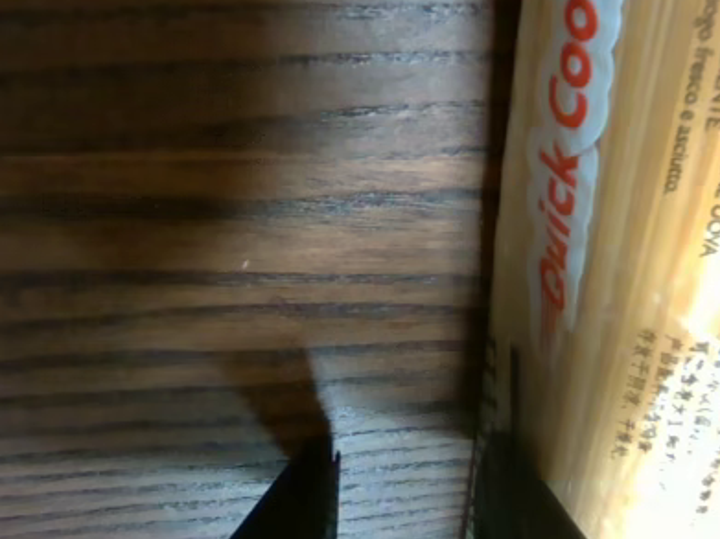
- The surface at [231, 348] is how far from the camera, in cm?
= 8.4
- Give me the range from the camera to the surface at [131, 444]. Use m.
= 0.087
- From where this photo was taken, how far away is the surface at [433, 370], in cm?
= 9.3
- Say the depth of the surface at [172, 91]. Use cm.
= 6.8
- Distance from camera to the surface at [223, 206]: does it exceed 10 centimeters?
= No.
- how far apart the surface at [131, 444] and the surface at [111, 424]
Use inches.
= 0.2
